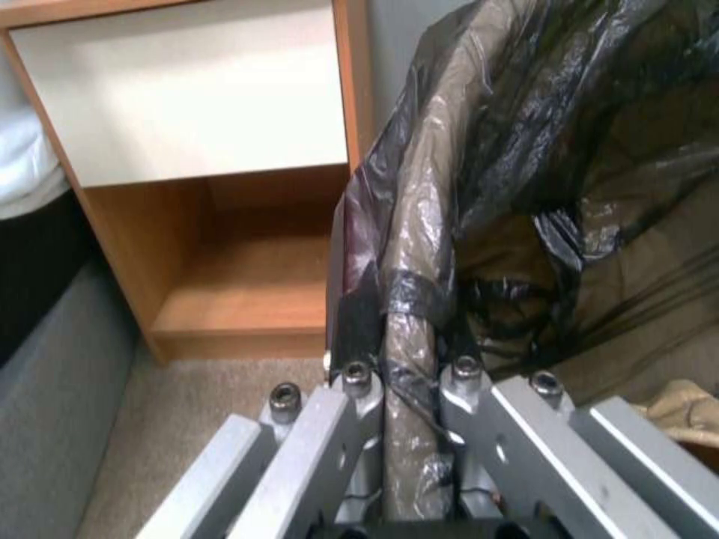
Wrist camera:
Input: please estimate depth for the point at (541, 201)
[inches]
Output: 7.5 in
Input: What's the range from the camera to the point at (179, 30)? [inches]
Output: 14.4 in
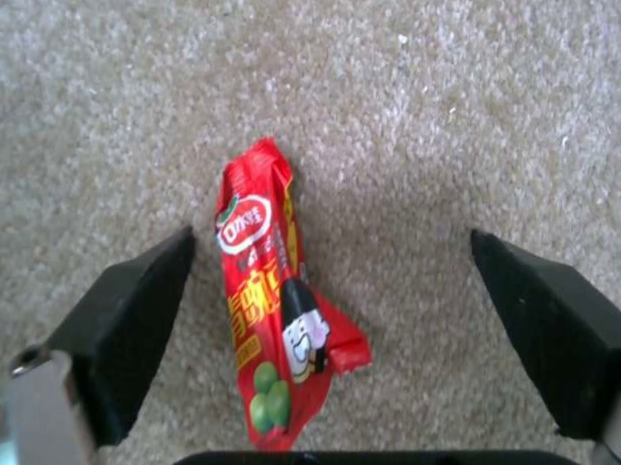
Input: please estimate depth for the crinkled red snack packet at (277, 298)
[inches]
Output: 4.4 in
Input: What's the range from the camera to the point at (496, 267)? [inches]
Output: 4.3 in
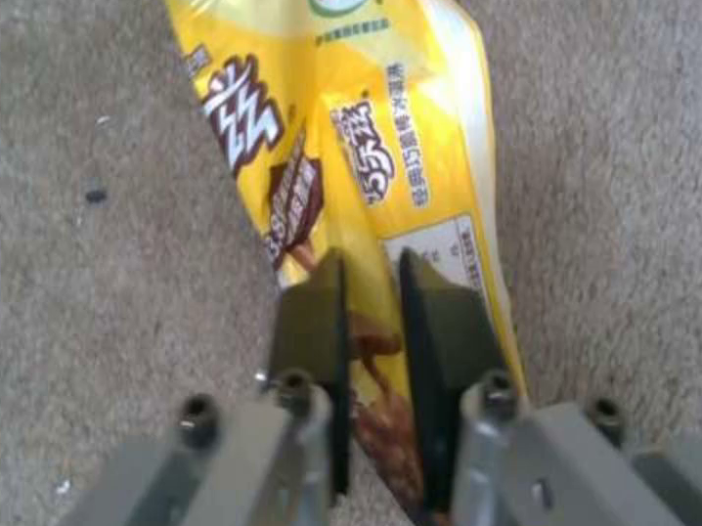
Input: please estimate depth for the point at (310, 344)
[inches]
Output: 3.9 in
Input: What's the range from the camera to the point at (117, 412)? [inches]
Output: 5.9 in
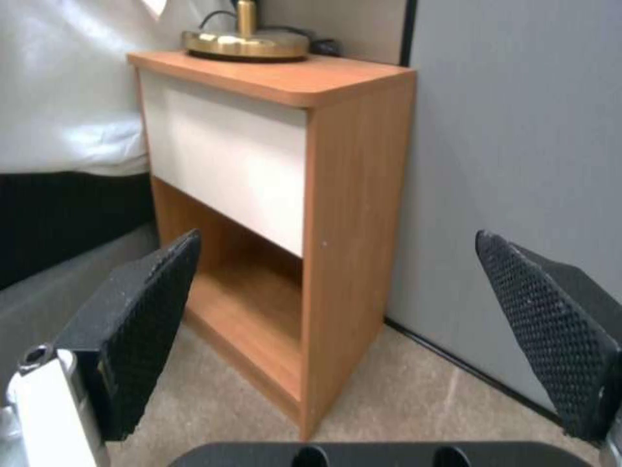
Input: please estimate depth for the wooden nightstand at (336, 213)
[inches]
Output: 16.2 in
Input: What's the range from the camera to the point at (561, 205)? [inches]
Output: 18.4 in
